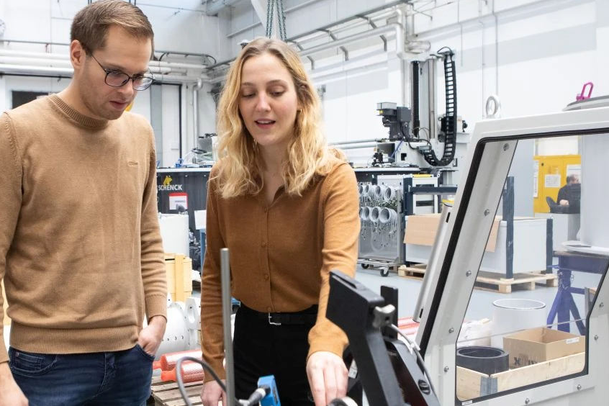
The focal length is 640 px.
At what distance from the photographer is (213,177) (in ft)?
5.40

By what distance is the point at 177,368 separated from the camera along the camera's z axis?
3.42ft

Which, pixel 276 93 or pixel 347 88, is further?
pixel 347 88

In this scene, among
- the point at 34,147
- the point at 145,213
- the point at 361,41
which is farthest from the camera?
the point at 361,41

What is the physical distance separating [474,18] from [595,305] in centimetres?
752

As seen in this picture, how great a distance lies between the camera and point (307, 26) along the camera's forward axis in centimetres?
1248

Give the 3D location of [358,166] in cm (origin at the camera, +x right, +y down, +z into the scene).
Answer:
(70, -47, 845)

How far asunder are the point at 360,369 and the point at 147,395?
885 millimetres

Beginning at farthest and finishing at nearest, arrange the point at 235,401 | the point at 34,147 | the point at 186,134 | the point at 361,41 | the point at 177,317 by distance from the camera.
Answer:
the point at 186,134 > the point at 361,41 > the point at 177,317 > the point at 34,147 > the point at 235,401

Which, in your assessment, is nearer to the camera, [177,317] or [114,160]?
[114,160]

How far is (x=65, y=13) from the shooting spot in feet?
41.4

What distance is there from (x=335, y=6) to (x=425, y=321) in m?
10.7

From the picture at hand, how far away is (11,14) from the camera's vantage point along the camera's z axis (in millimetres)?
12078

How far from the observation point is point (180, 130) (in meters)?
14.3

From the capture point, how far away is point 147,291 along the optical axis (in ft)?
5.82

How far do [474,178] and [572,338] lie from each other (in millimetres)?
906

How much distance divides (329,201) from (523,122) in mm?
482

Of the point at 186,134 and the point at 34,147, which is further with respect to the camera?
the point at 186,134

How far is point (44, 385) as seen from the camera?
1445 mm

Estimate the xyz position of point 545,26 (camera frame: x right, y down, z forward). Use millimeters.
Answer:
(2950, -2174, 8166)

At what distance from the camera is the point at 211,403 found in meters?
1.54

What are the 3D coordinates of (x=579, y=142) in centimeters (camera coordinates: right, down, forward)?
(88, -19, 212)

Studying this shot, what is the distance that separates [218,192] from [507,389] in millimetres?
1082
